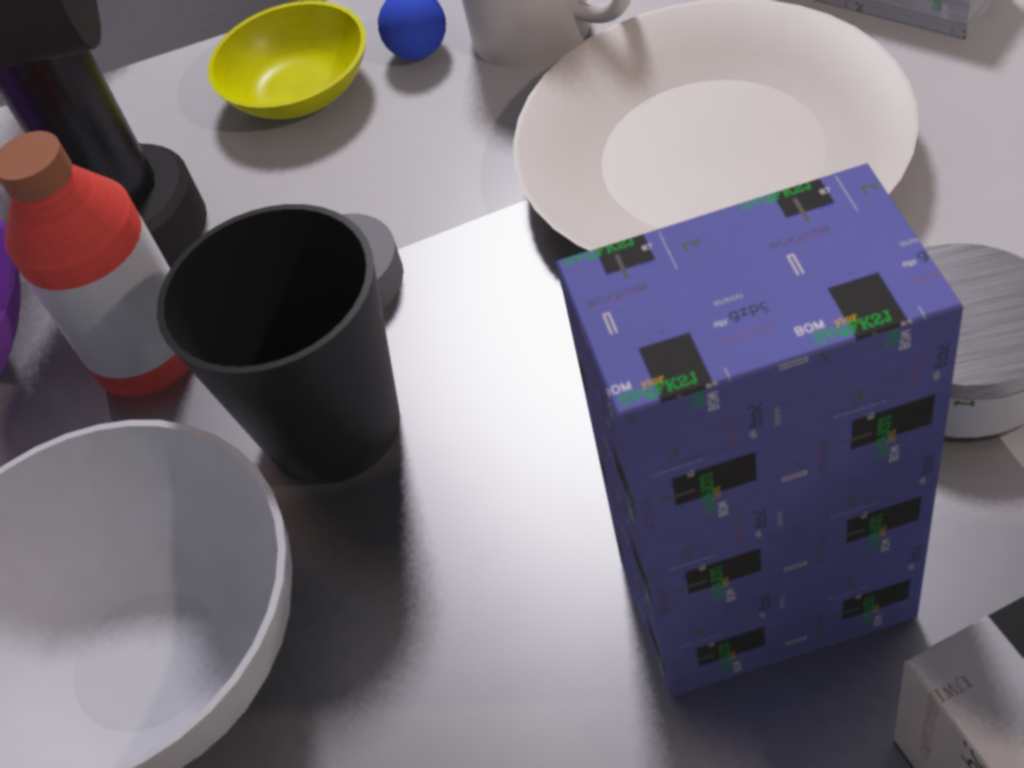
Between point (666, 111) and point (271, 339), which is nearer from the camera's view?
point (271, 339)

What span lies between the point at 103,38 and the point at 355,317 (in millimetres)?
2177

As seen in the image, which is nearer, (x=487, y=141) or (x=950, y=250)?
(x=950, y=250)

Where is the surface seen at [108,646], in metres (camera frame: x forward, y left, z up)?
(0.551, 0.171, -0.111)

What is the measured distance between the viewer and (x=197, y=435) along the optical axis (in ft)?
1.750

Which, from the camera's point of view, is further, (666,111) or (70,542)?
(666,111)

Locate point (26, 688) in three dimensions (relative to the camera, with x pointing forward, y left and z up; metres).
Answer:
(0.537, 0.200, -0.126)

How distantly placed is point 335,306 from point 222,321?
0.167ft

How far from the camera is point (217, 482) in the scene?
54.9cm

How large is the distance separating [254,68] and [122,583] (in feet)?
1.131

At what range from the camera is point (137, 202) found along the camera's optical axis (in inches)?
26.55

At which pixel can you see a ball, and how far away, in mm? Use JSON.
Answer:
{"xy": [412, 27], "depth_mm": 737}

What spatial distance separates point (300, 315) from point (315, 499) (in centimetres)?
8.4

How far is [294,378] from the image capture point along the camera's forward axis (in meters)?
0.511

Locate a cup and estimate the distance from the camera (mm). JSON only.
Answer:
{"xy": [277, 312], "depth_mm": 591}

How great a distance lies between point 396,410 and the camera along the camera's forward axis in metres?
0.591

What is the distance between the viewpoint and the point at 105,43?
245.9 cm

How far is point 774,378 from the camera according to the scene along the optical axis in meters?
0.360

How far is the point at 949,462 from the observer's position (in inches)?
21.21
